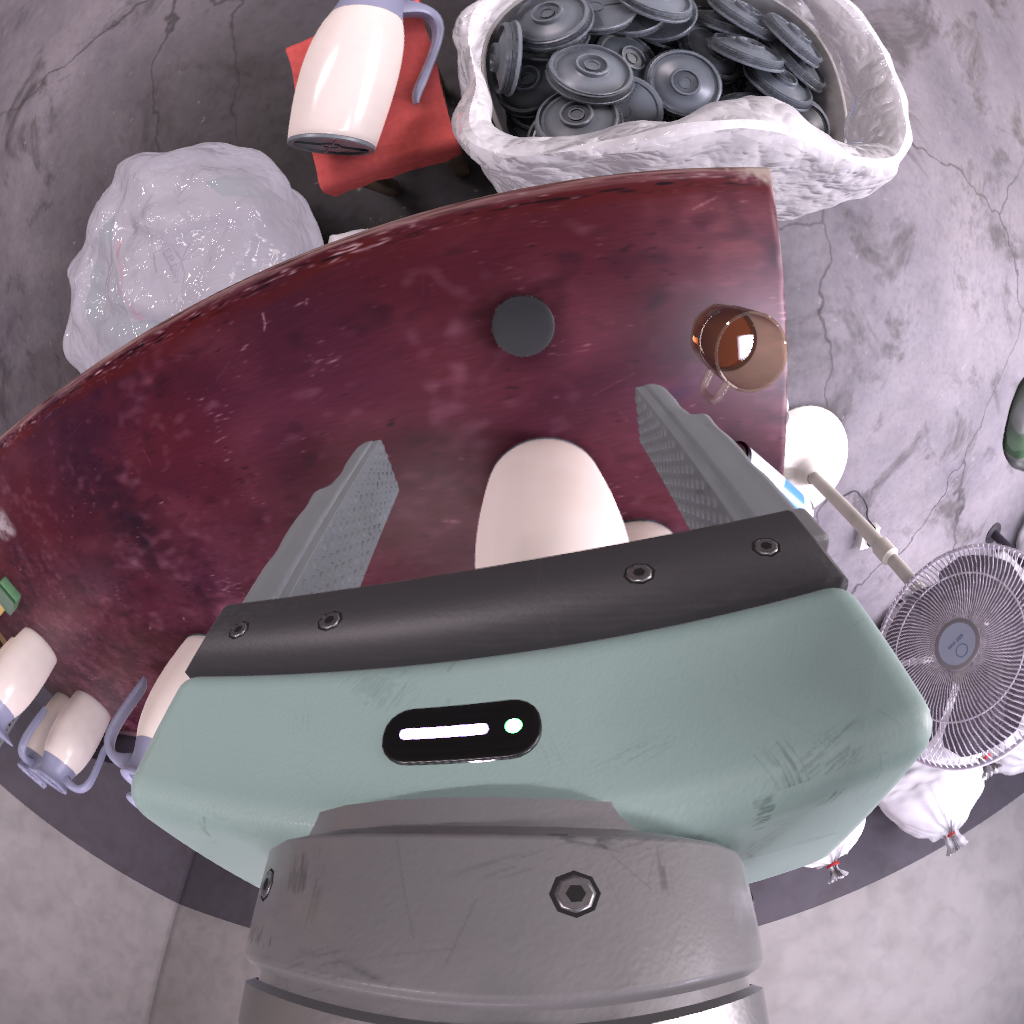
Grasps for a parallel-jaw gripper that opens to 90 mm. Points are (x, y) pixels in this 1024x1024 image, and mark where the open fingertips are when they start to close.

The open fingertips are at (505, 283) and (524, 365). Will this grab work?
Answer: Yes

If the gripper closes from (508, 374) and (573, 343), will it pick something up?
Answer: No

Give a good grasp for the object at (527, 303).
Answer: [[481, 328], [563, 318]]

